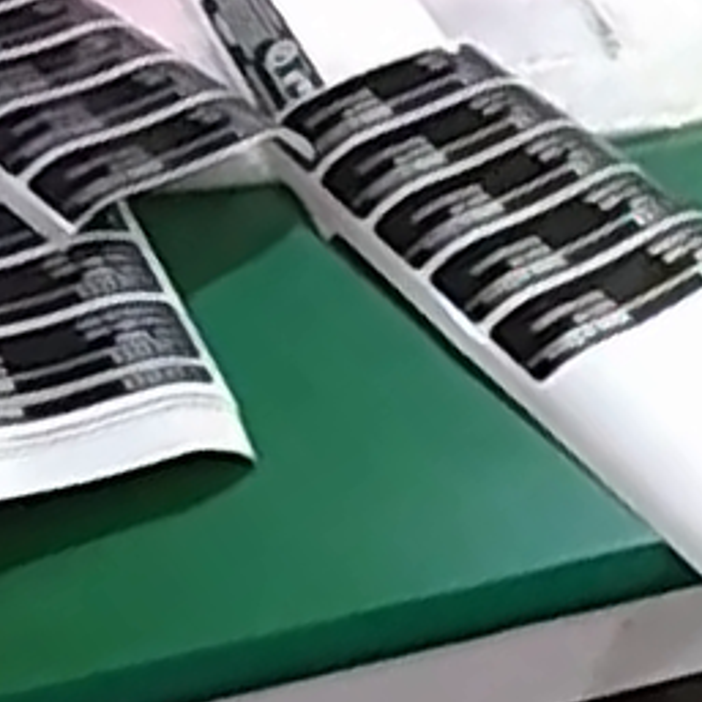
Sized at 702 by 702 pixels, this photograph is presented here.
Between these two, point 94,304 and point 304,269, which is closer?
point 94,304

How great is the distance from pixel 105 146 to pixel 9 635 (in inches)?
6.24

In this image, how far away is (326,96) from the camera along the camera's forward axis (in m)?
0.565

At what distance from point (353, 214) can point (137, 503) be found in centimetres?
13.0

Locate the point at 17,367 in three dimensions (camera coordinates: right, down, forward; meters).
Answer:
(-0.086, 0.004, 0.474)

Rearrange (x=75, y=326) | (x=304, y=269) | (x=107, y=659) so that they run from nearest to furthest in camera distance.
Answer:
(x=107, y=659) < (x=75, y=326) < (x=304, y=269)

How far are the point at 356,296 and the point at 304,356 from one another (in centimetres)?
3.3

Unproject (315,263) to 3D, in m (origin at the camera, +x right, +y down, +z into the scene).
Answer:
(-0.010, -0.026, 0.537)

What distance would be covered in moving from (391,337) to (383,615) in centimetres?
10.3

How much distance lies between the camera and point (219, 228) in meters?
0.560

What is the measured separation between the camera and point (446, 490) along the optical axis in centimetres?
46.2

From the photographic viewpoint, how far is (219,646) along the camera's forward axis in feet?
1.403

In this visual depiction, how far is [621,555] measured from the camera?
1.459ft

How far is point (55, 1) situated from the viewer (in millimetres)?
590

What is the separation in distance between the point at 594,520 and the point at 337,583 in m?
0.067

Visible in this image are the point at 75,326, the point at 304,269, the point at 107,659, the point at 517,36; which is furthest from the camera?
the point at 517,36

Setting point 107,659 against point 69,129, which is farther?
point 69,129

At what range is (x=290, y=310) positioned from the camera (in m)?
0.522

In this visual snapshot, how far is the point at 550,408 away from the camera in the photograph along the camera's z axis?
0.475 m

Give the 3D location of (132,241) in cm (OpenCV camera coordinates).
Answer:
(-6.1, -3.0, 50.8)

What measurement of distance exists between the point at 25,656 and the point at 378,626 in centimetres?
8.4

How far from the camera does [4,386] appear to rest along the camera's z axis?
0.468 m
